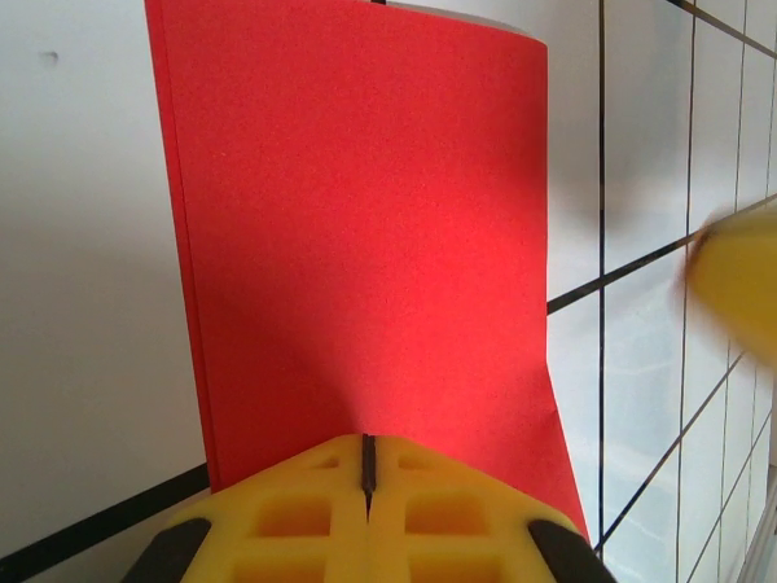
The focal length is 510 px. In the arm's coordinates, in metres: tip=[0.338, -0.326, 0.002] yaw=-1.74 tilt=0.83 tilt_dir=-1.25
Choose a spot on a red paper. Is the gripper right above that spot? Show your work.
Red paper: pixel (355, 143)
Going straight down, the gripper lands at: (367, 461)
Gap right in the picture ~ -0.006 m
Gap up in the picture ~ 0.057 m
Picture right, in the arm's axes = (cos(yaw), sin(yaw)) = (cos(-1.74), sin(-1.74)) = (-0.168, -0.986)
Picture up, in the arm's axes = (-sin(yaw), cos(yaw)) = (0.986, -0.168)
Move = gap right * picture right + gap up * picture up = -0.006 * (-0.168, -0.986) + 0.057 * (0.986, -0.168) = (0.057, -0.004) m
New position = tip + move = (0.338, -0.326) + (0.057, -0.004) = (0.395, -0.330) m
Distance to move = sqrt(0.057**2 + (-0.004)**2) = 0.057 m
Lined up (within 0.02 m)? 0.057 >= 0.02, so no
